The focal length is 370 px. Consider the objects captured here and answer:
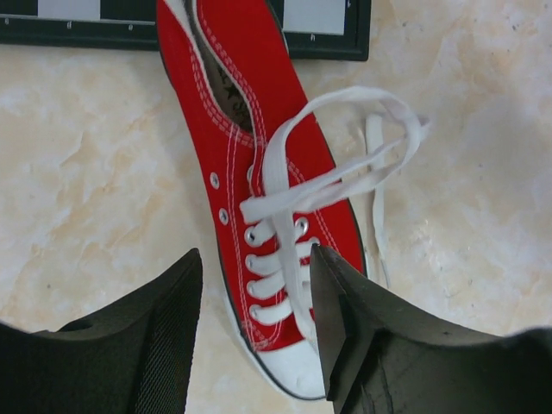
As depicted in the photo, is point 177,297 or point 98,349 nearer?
point 98,349

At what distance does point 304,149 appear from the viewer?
0.596 feet

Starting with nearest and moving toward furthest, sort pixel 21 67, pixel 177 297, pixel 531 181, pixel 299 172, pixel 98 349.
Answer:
pixel 98 349
pixel 177 297
pixel 299 172
pixel 21 67
pixel 531 181

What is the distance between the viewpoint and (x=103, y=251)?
237mm

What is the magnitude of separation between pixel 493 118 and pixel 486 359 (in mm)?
254

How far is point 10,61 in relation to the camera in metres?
0.23

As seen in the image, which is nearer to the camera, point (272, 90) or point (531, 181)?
point (272, 90)

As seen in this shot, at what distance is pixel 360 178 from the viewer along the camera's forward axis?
173mm

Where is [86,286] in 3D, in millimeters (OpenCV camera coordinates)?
(-124, 52, 237)

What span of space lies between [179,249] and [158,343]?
0.16 m

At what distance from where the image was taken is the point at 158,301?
84 millimetres

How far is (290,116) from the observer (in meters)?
0.18

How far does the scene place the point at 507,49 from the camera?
0.820 feet

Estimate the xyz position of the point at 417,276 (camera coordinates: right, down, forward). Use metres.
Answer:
(0.094, 0.046, 0.253)

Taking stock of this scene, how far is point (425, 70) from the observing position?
24.7 centimetres

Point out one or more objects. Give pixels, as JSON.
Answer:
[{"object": "white laces", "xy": [320, 185]}]

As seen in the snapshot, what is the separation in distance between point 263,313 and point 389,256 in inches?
4.01

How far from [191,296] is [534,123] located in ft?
0.84
